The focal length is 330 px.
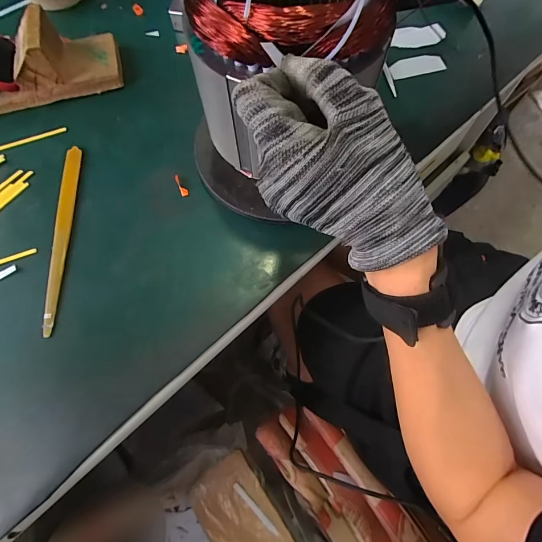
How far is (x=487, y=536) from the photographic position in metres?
0.197

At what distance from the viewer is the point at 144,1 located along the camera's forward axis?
0.472m

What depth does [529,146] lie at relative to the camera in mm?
1235

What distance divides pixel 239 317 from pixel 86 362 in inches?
5.59

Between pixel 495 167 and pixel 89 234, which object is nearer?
pixel 89 234

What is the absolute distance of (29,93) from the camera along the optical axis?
0.394m

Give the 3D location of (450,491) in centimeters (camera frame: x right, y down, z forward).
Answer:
(11.9, 14.7, 21.9)

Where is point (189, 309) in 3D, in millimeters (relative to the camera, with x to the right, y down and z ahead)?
(-79, 37, 317)

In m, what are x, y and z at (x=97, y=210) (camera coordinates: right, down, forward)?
(-0.185, -0.064, 0.350)

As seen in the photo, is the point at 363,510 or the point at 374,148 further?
the point at 363,510

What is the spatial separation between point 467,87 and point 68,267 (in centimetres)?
50.3

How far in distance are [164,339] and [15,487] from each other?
158 millimetres

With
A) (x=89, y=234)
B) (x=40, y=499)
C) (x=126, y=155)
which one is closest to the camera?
(x=40, y=499)

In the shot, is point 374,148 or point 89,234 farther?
point 89,234

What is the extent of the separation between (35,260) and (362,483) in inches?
18.46

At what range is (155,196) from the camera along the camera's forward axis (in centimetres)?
36.4

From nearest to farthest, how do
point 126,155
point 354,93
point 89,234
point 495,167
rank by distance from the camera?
point 354,93, point 89,234, point 126,155, point 495,167

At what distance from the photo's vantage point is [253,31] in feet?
0.659

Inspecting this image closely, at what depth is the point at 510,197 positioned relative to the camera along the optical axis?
45.99 inches

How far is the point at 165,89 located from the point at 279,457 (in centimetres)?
51.6

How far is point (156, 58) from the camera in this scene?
433 millimetres

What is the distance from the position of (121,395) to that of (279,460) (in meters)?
0.280

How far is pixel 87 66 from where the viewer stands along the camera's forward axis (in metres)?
0.406
